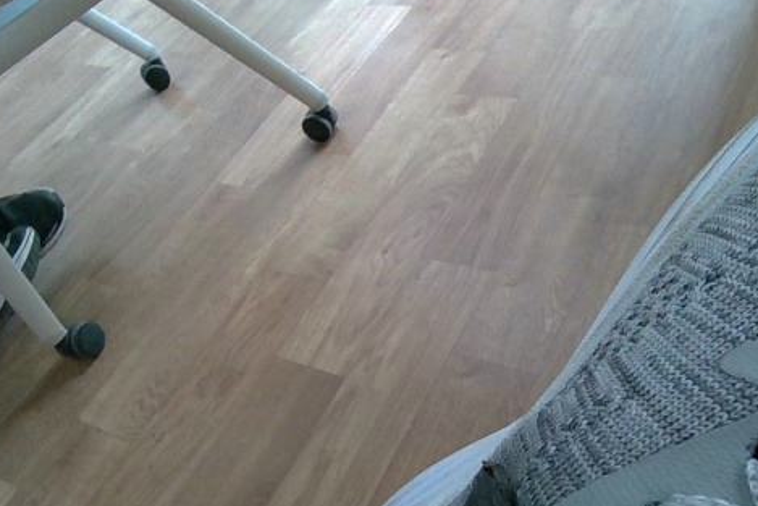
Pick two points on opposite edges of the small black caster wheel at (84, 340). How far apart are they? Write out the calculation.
Real size ≈ 5.4 cm
Endpoints: (62, 340), (104, 340)
Apparent size = 104 − 62 = 42 px
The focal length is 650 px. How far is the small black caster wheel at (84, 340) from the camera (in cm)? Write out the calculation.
Depth = focal length × real size / apparent size = 650 × 5.4 / 42 = 83.6 cm
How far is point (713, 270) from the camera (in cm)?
9.4
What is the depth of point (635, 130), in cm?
86.0
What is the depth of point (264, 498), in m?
0.673
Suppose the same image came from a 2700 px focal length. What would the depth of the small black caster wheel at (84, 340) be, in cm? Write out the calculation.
Depth = focal length × real size / apparent size = 2700 × 5.4 / 42 = 347.1 cm
